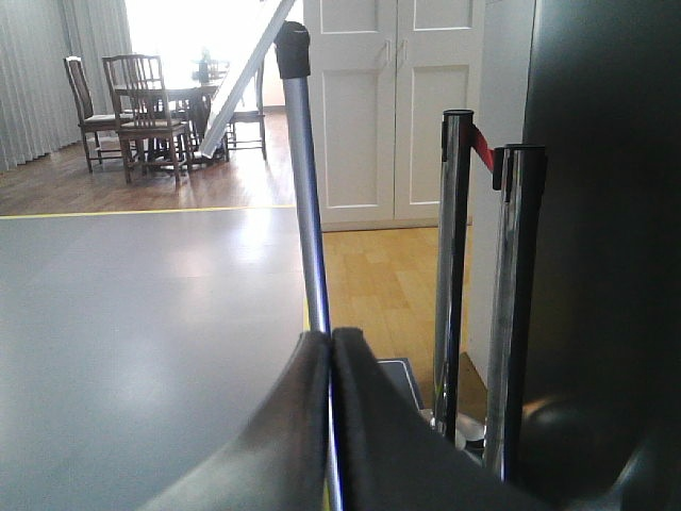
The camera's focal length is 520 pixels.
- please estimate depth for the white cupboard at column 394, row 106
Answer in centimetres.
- 300.8 centimetres
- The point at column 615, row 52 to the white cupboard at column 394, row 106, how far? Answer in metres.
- 2.264 metres
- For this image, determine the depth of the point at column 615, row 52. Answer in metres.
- 0.788 metres
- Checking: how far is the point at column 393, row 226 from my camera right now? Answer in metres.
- 3.240 metres
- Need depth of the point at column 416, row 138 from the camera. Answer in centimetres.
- 308.0 centimetres
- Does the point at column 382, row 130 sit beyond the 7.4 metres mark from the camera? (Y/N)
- N
